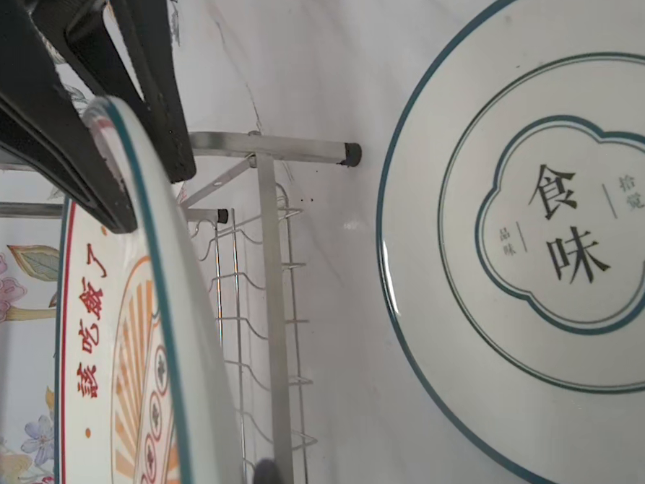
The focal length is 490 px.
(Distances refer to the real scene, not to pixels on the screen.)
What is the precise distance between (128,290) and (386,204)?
0.572ft

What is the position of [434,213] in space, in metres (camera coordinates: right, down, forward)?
(0.061, -0.016, 0.294)

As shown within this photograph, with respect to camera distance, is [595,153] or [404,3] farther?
[404,3]

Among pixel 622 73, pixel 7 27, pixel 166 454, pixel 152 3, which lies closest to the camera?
pixel 7 27

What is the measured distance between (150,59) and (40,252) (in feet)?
1.817

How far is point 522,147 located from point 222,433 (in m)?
0.224

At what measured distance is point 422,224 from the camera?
0.297 metres

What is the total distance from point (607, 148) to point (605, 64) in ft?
0.110

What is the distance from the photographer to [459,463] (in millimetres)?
287

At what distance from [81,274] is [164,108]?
0.085 m

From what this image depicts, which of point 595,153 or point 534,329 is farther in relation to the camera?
point 534,329

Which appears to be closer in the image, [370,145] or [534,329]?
[534,329]

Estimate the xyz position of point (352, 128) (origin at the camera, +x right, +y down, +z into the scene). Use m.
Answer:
(0.019, -0.078, 0.362)

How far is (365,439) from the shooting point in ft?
1.144

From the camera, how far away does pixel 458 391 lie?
27.3cm

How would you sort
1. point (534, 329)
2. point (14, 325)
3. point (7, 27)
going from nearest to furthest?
point (7, 27), point (534, 329), point (14, 325)

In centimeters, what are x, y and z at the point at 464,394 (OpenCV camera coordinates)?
(7.0, 7.2, 27.3)

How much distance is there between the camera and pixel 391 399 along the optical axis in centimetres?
32.9

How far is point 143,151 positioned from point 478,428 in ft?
0.752

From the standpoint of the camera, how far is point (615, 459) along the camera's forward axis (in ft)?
0.736

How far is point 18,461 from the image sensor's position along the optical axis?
0.533 metres

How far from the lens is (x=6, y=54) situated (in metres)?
0.102

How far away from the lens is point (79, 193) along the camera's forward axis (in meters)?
0.142
